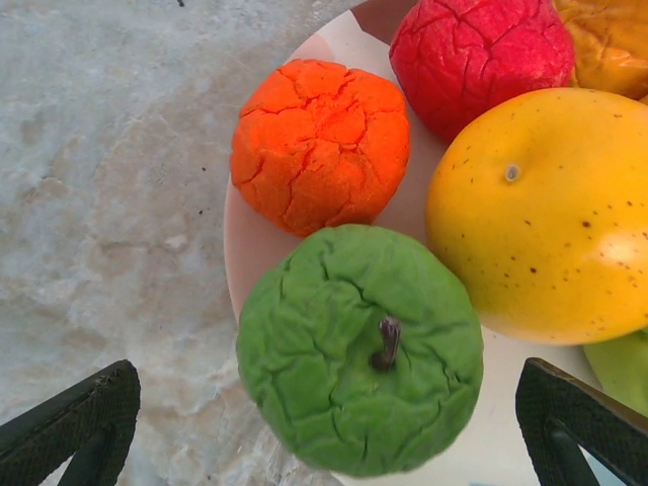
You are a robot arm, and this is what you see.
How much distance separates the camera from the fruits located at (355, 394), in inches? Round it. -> 4 in
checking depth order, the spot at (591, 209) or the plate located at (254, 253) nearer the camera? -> the spot at (591, 209)
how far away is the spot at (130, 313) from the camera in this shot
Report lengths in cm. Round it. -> 16 cm
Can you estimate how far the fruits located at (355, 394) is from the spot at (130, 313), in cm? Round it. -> 10 cm
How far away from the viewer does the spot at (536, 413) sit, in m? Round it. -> 0.09 m
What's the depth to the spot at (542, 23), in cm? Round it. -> 13 cm
